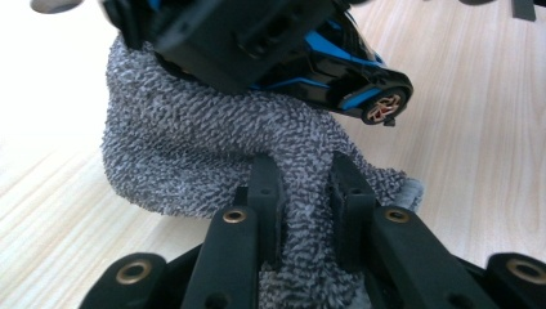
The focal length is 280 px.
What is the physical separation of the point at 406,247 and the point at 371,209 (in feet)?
0.055

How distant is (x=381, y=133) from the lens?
209 mm

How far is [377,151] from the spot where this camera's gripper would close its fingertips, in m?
0.109

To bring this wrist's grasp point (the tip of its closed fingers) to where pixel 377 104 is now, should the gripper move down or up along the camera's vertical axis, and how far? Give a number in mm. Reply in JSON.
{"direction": "up", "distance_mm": 30}

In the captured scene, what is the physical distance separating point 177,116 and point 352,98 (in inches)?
2.78

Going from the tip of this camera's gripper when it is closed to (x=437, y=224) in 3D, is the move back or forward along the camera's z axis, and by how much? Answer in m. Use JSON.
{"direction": "forward", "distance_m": 0.060}

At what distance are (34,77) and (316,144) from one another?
0.253m

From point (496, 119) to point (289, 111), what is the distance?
0.707ft

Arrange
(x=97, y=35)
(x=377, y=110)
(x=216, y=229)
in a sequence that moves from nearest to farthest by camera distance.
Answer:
(x=216, y=229) < (x=377, y=110) < (x=97, y=35)

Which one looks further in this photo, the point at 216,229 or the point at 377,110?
the point at 377,110

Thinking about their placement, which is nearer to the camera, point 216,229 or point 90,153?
point 216,229

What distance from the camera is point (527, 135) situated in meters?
0.213

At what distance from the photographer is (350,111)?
108 mm

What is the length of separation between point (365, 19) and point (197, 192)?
26.7 centimetres

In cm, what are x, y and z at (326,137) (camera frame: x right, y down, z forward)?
(1.9, -0.6, 9.8)

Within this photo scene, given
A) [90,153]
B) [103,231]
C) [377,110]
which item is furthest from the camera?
[90,153]

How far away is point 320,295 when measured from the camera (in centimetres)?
7.4

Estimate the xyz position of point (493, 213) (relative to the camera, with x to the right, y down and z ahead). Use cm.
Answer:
(14.2, 3.8, 17.8)

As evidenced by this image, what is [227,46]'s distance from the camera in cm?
6.9

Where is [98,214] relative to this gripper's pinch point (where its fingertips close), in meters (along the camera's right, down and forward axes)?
(-0.115, 0.029, 0.054)

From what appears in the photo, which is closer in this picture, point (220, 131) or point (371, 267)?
point (371, 267)

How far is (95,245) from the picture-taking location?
0.519 feet

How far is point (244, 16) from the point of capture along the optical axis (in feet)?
0.212

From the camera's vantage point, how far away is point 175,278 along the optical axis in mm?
62

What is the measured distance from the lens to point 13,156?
0.186 meters

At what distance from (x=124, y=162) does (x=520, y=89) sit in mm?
307

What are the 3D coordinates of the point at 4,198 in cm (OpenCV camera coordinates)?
(-16.5, 2.7, 17.0)
